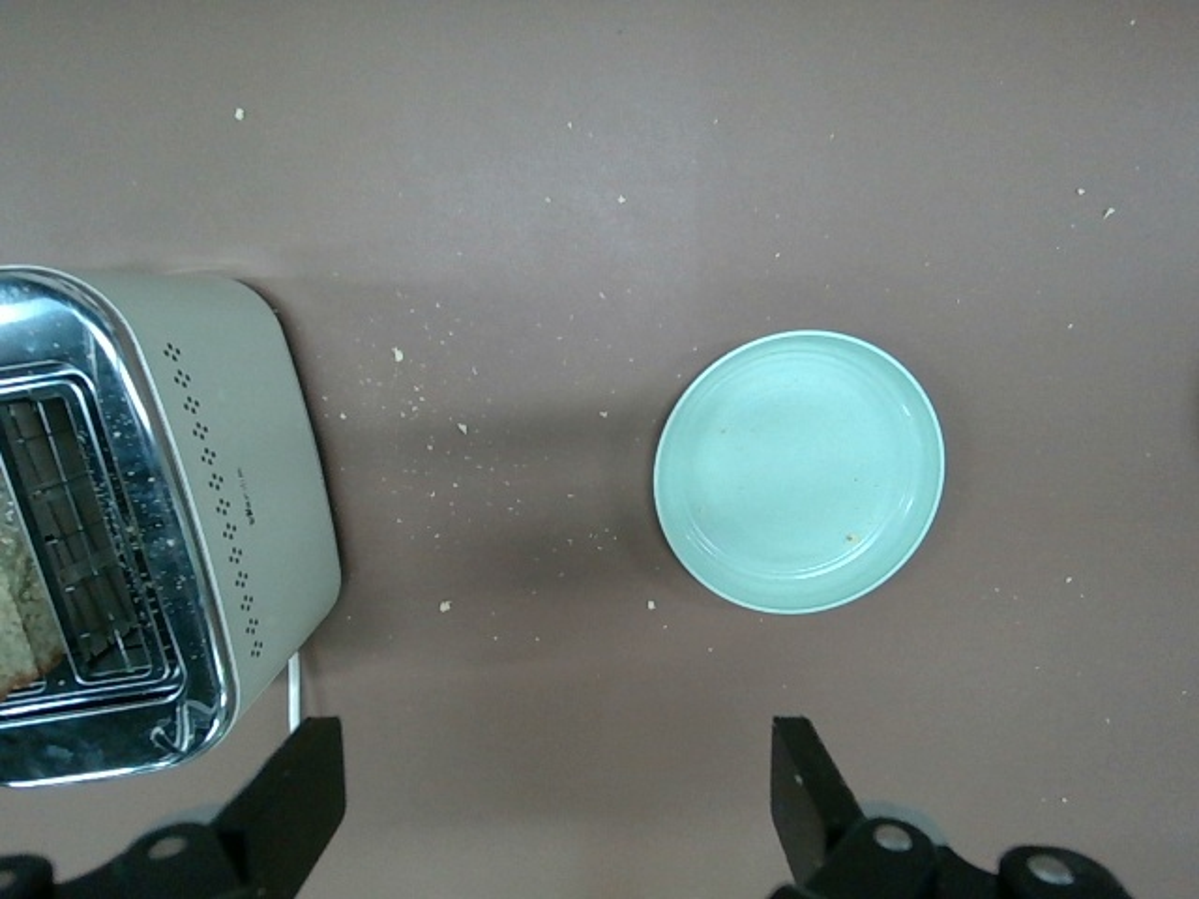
Imagine someone sliding the plate at [800, 459] over to the bread. Right or left, in the image?
Left
Considering the gripper fingers open to 300 millimetres, is the plate at [800, 459] narrow enough to fit between them? (Y/N)
Y
Which direction on screen, down or up, brings the bread to the plate at [800, 459]?
Up
If the toaster stays put, which way does the plate at [800, 459] go to reach it, right or left?
Left
camera-relative depth of the toaster versus the plate at [800, 459]: farther or closer?
Closer
Which way does the bread need to move relative to the camera to reach the plate at [800, 459], farther or closer?
Farther
